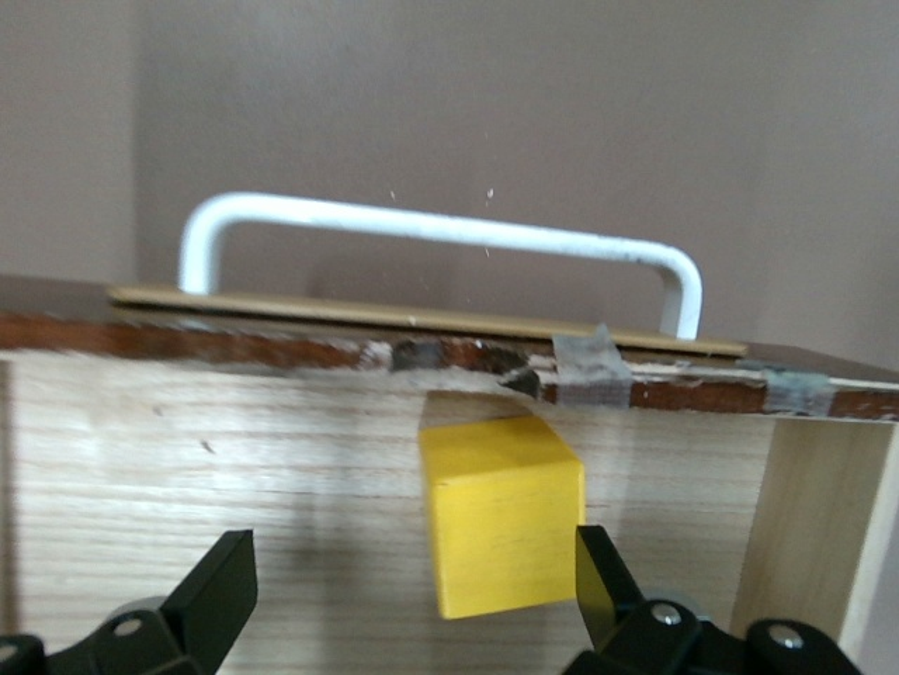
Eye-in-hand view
Is the list [the block at 503,481, the handle] already sorted by image x from largest to smallest, with x growing rightward?
Answer: Yes.
To crop away whatever lies beyond the block at 503,481, on the side opposite the handle, which edge of the image would you trim, right or left?
Answer: Right.
Would the block at 503,481 have a bigger row number than the handle in an image array where row 0 is the top?
Answer: Yes.
